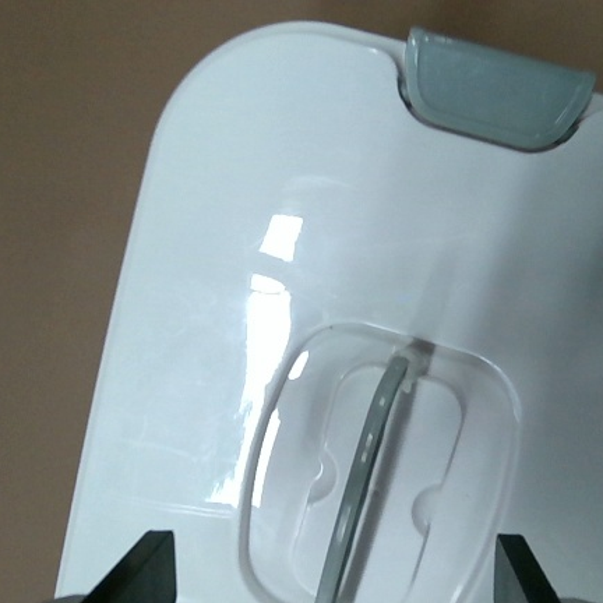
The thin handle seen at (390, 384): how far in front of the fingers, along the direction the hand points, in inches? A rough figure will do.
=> 2 inches.
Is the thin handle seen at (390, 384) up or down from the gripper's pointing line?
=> Up.
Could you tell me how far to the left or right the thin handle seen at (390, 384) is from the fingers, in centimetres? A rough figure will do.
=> Right 2 centimetres.
